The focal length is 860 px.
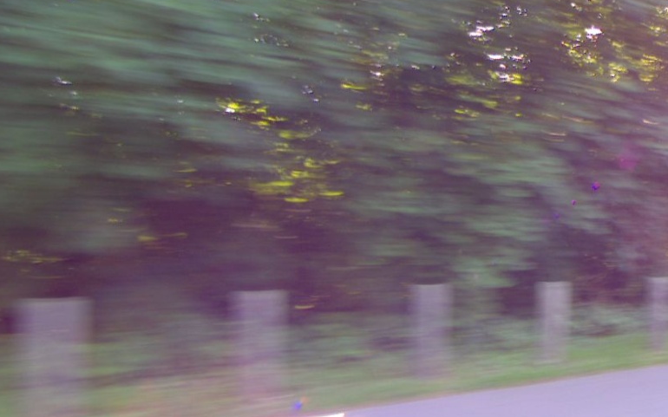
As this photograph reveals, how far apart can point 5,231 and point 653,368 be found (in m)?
6.30

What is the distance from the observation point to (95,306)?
8367 mm

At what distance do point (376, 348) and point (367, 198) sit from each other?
162 cm

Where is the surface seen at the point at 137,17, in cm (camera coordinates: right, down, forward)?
(-134, -130, 658)

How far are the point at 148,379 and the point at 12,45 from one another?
2926 millimetres

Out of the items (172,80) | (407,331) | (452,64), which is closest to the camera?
(172,80)

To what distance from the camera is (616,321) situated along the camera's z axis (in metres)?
10.2

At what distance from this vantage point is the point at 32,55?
556 centimetres

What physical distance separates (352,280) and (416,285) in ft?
3.18

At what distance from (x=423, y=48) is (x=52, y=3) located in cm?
297

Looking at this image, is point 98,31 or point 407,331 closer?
point 98,31

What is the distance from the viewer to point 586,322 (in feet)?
33.6

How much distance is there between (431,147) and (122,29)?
402 cm

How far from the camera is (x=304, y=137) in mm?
8257

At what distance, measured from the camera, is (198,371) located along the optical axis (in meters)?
7.82

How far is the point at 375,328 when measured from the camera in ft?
29.4

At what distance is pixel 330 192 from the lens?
366 inches

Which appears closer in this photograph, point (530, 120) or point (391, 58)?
point (391, 58)

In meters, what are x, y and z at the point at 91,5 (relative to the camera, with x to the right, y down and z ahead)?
(-1.55, -1.29, 6.19)

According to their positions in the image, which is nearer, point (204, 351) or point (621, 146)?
point (204, 351)

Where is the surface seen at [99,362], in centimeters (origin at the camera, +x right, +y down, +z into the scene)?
(-187, 123, 756)

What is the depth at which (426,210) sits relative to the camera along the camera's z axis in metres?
8.93

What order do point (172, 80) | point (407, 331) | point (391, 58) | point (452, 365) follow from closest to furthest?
1. point (172, 80)
2. point (391, 58)
3. point (452, 365)
4. point (407, 331)
